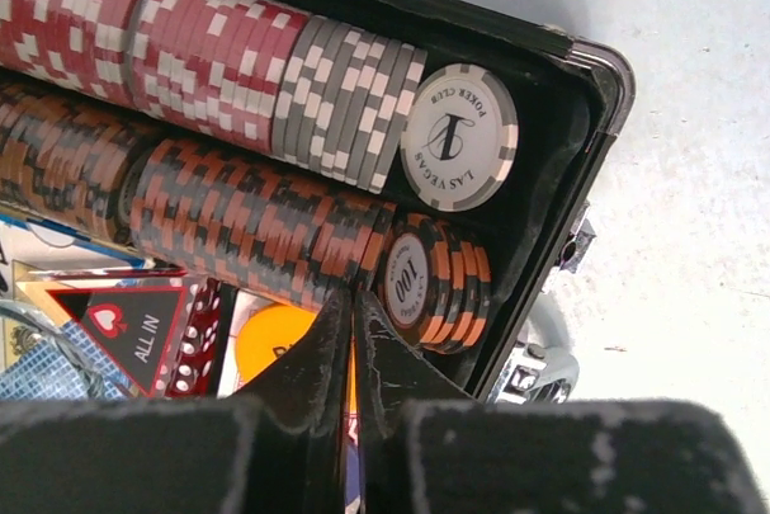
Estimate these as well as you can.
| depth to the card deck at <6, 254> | 19 centimeters. |
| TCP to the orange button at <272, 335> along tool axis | 1 centimeter. |
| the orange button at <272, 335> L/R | Left. |
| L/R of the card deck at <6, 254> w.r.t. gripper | Left. |
